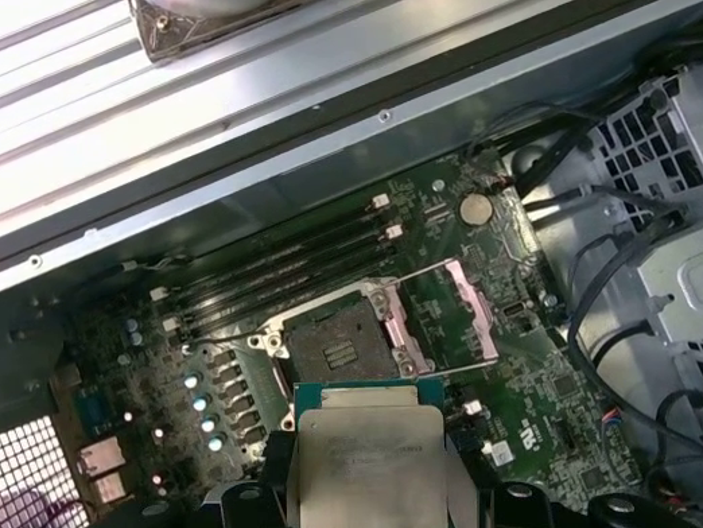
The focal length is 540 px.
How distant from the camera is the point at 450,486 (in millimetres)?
149

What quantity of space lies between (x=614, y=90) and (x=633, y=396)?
0.193 metres

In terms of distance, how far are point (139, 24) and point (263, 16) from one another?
86 mm

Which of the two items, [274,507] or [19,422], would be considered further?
[19,422]

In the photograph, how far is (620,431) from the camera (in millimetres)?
335

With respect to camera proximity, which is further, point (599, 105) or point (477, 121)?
point (599, 105)

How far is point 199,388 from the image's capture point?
1.099ft

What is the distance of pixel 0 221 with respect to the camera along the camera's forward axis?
1.180 ft

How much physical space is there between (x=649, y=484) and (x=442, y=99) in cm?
28.0

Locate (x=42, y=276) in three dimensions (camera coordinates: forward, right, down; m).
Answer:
(0.199, -0.117, 0.005)

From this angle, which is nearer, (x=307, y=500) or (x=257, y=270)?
(x=307, y=500)

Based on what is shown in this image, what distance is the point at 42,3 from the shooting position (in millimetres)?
371

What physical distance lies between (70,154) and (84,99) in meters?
0.041

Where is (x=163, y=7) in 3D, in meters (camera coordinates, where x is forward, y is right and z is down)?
(0.355, -0.128, -0.175)

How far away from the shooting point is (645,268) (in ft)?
0.847

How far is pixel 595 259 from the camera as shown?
353 millimetres

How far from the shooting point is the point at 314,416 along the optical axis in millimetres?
155

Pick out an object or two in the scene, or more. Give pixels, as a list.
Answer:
- cpu cover (470, 302)
